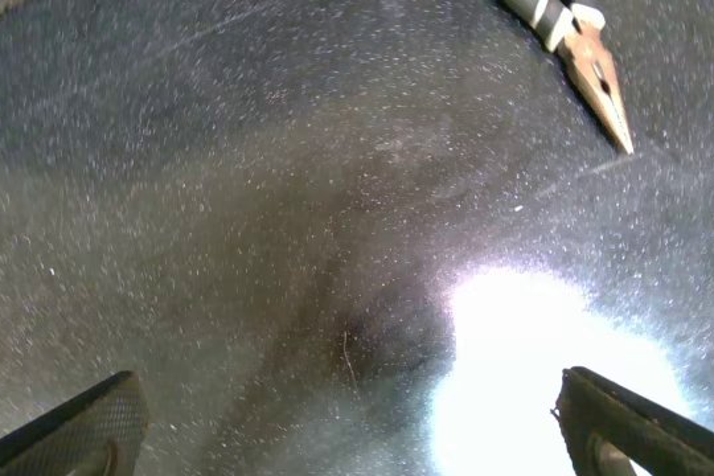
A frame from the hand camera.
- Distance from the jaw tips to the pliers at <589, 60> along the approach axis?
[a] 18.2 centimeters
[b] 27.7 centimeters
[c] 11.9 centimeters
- a
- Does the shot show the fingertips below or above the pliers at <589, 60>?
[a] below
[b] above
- a
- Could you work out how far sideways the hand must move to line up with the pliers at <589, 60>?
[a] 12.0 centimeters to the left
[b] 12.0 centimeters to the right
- b
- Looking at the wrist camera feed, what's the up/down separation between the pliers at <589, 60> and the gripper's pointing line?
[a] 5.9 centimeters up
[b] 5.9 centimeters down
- a
